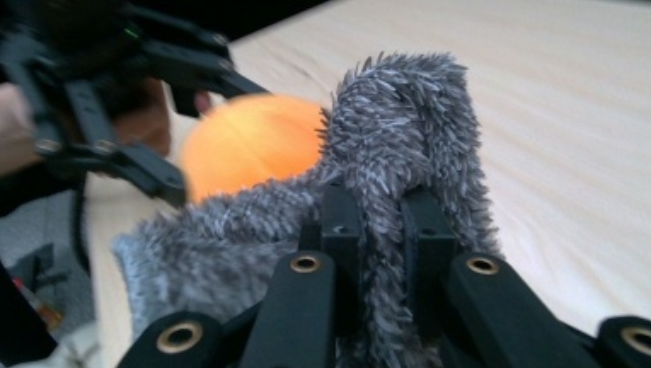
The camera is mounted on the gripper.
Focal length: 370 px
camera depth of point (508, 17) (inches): 17
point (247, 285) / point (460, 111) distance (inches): 3
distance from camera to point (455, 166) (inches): 4
